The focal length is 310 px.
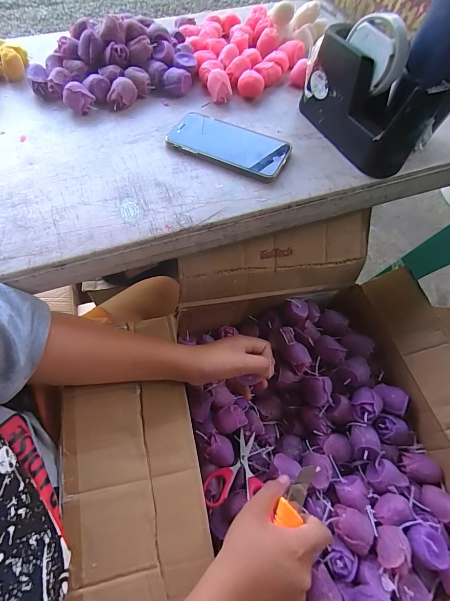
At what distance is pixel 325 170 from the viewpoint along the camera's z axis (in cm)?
40.8

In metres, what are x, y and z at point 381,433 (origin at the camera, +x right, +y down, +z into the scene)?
(0.203, 0.173, 0.483)

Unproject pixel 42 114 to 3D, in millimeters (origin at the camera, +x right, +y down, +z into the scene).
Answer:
(-276, -282, 407)

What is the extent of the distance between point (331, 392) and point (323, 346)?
0.220ft

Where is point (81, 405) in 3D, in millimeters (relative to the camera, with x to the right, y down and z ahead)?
(-180, 126, 377)

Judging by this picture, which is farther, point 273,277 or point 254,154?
point 273,277

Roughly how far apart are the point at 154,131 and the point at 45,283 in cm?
26.1

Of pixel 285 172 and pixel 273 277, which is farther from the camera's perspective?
pixel 273 277

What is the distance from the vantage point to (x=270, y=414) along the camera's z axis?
1.702ft

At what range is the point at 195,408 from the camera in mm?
460

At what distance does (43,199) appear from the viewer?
0.334 meters

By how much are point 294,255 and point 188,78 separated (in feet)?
1.043

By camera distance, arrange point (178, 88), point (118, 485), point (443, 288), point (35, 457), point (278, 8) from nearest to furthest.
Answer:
1. point (35, 457)
2. point (118, 485)
3. point (178, 88)
4. point (278, 8)
5. point (443, 288)

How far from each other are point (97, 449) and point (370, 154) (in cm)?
48.8

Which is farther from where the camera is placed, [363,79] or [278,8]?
[278,8]

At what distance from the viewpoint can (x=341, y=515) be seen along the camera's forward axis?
17.14 inches

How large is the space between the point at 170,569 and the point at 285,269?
37.8 centimetres

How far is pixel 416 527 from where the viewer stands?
1.423 ft

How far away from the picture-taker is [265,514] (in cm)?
35.7

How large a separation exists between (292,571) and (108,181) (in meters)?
0.445

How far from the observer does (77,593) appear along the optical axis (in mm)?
315

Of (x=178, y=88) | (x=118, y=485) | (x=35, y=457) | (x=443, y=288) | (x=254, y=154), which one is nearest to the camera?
(x=35, y=457)

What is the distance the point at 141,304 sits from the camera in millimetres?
523
